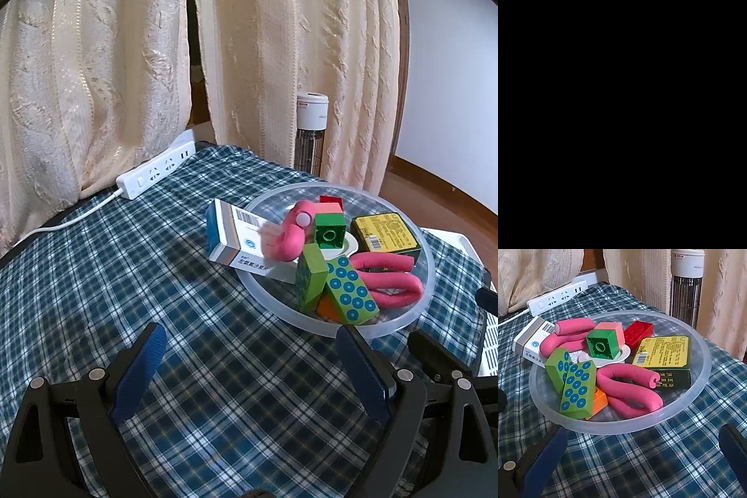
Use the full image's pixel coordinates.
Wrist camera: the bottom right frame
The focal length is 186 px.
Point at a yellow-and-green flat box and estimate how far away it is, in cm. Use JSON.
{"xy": [663, 353], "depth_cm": 20.5}
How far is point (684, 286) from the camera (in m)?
0.58
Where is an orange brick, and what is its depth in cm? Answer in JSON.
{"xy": [600, 400], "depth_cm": 18.7}
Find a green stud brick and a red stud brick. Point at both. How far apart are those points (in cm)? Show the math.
Green stud brick: pixel (602, 343), depth ≈ 21.3 cm
Red stud brick: pixel (638, 331), depth ≈ 27.5 cm
Difference in the image plane ≈ 4.9 cm
Depth difference = 27.5 − 21.3 = 6.2 cm
Distance = √(difference in the image plane² + depth difference²) = √(4.9² + 6.2²) = 7.9 cm
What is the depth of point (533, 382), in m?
0.19
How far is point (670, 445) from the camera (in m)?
0.16
